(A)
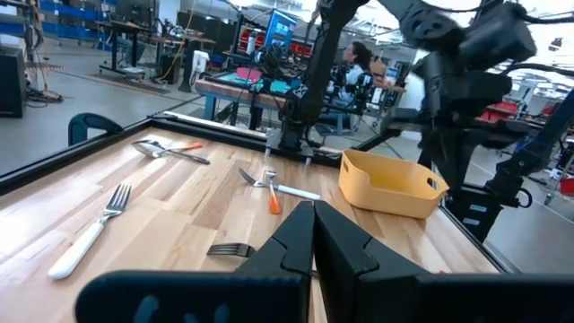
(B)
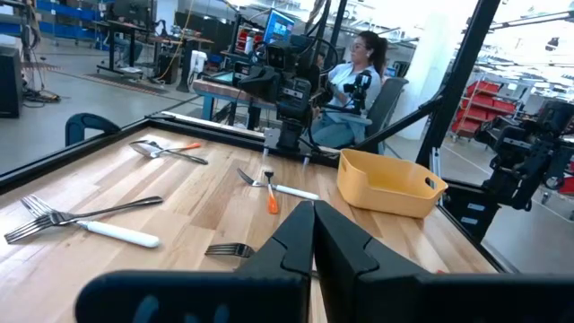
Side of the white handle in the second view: left.
